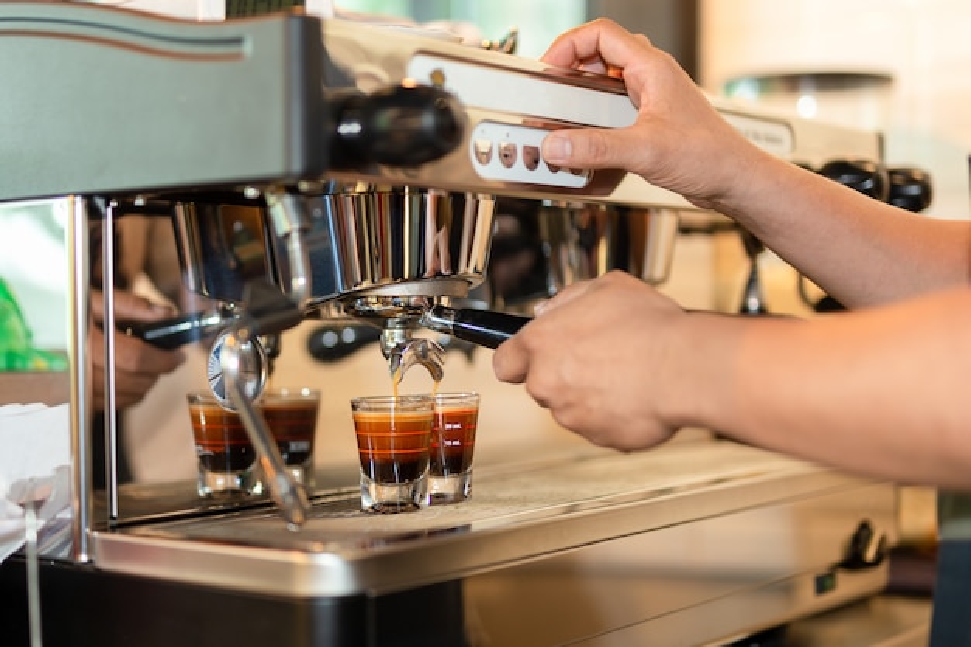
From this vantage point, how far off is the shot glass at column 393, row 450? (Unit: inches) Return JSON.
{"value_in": 47.4}
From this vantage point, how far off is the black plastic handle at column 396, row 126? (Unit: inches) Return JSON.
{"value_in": 41.6}
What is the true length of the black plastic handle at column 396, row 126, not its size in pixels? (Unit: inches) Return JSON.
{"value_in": 2.4}
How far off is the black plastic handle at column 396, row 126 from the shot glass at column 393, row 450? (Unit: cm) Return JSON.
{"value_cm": 21.9}
